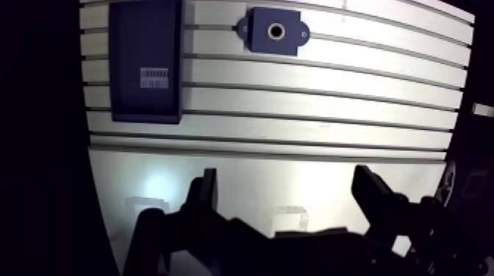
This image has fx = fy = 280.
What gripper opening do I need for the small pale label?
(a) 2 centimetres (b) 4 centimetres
b
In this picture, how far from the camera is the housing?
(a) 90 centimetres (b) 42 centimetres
b
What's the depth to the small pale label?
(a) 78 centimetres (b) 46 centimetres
b
